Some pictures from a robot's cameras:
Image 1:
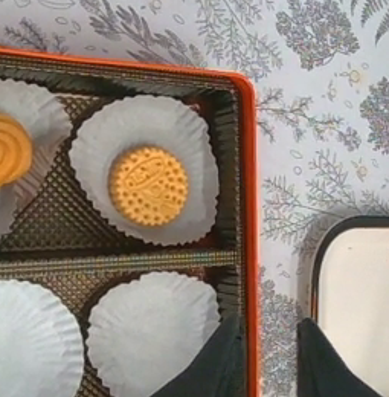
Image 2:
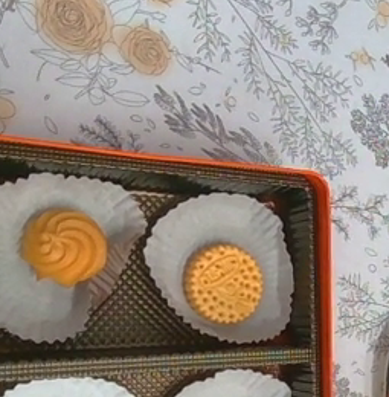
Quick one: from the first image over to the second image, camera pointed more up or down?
up
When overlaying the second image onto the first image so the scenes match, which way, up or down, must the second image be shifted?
up
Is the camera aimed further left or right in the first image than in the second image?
right
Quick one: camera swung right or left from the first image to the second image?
left
